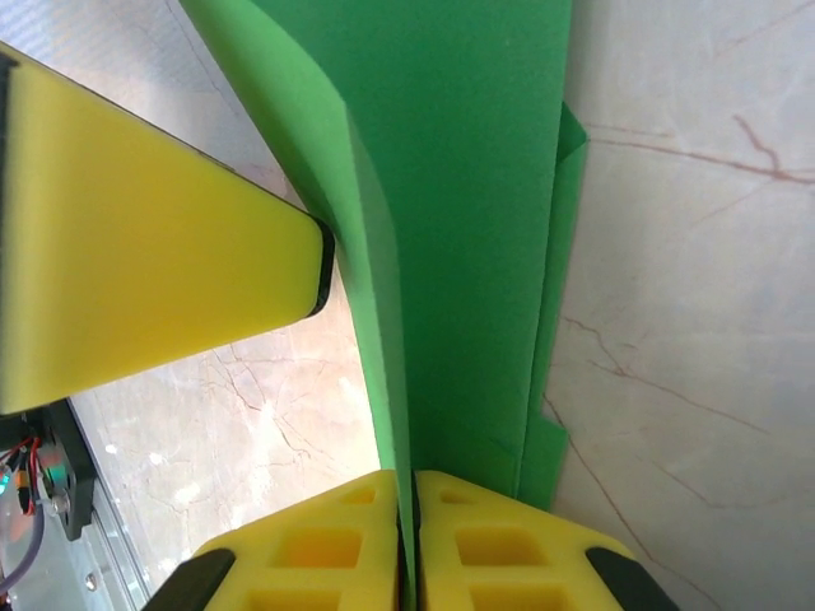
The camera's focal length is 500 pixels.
**Question:** How far are you from the green paper at (409, 115)? Measure from the fingertips.
**Answer:** roughly 6.6cm

